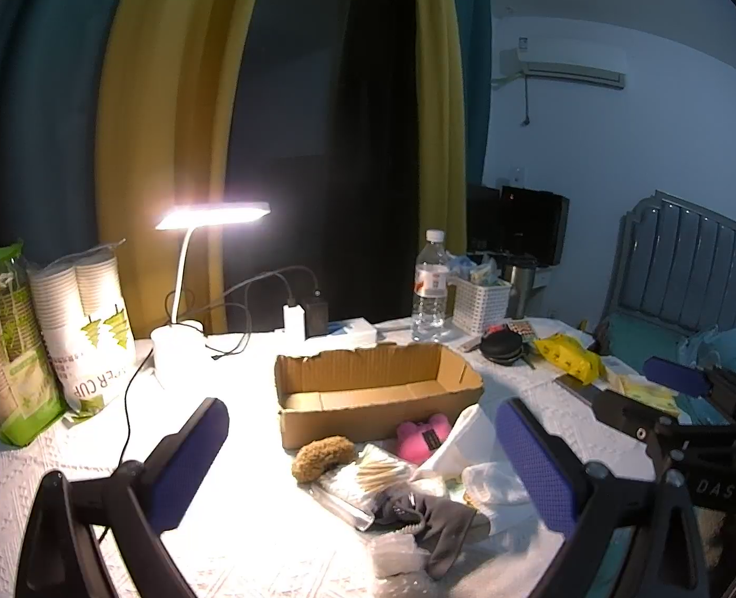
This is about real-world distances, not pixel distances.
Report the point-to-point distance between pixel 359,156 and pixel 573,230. Around 1628 millimeters, point to point.
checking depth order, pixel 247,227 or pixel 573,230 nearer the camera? Closer: pixel 247,227
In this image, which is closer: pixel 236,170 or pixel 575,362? It's pixel 575,362.
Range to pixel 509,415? I'd say 96 millimeters.
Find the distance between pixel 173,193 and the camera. Pixel 173,193 sits about 535 millimeters away.
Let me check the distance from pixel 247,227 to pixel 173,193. Straight line: 353 millimeters.
